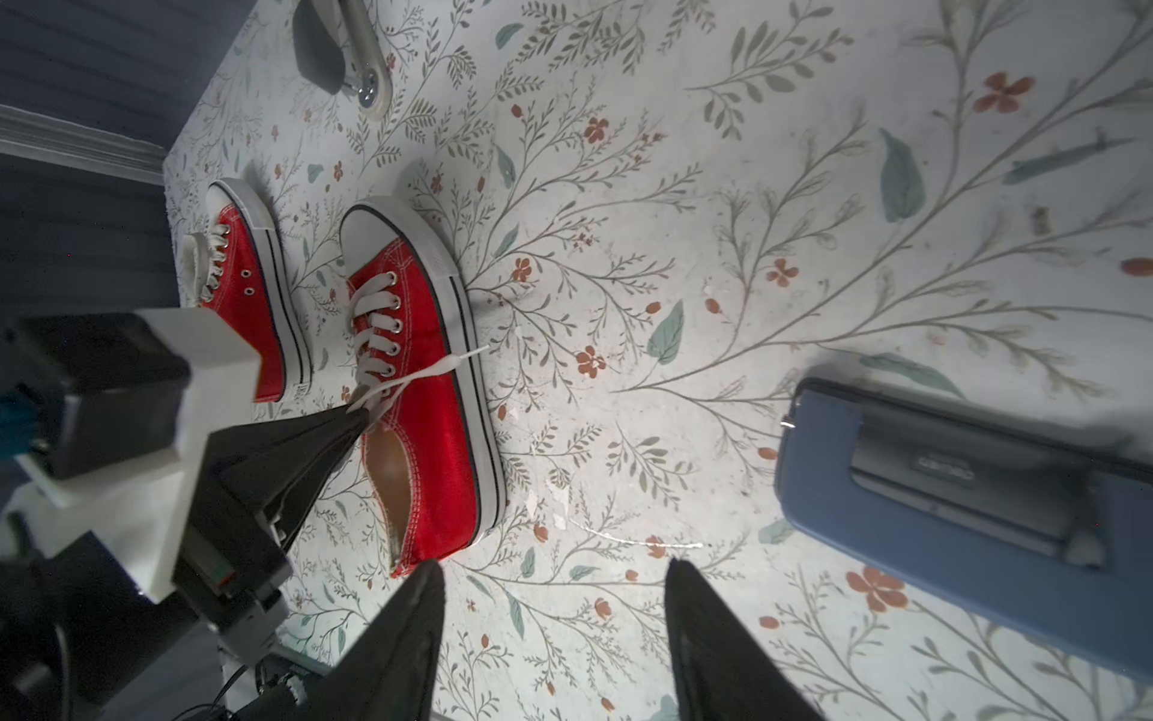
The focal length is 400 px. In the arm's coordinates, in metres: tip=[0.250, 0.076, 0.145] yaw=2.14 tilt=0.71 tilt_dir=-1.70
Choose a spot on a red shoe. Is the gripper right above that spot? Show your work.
Red shoe: at (430, 446)
Spot straight below the gripper: (706, 452)
Gap right in the image ≈ -0.160 m
Gap up in the image ≈ -0.011 m
Image right, in the arm's axes = (cos(yaw), sin(yaw)) = (cos(2.14), sin(2.14)) = (-0.539, 0.842)
Image up, in the arm's axes = (-sin(yaw), cos(yaw)) = (-0.842, -0.539)
Move = gap right * image right + gap up * image up = -0.160 * (-0.539, 0.842) + (-0.011) * (-0.842, -0.539) = (0.096, -0.129) m
Target = tip + move = (0.250, 0.076) + (0.096, -0.129) = (0.346, -0.053) m
Distance to move = sqrt(0.096^2 + (-0.129)^2) = 0.161 m
Lined up (within 0.02 m)? 0.161 >= 0.02, so no
